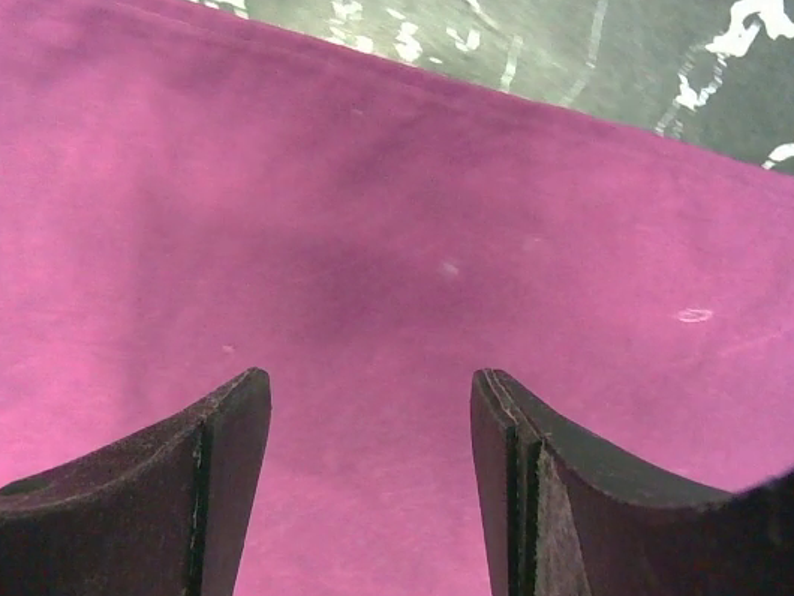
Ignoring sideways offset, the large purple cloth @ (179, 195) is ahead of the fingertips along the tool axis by 7 cm.
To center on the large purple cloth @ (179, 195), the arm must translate left.
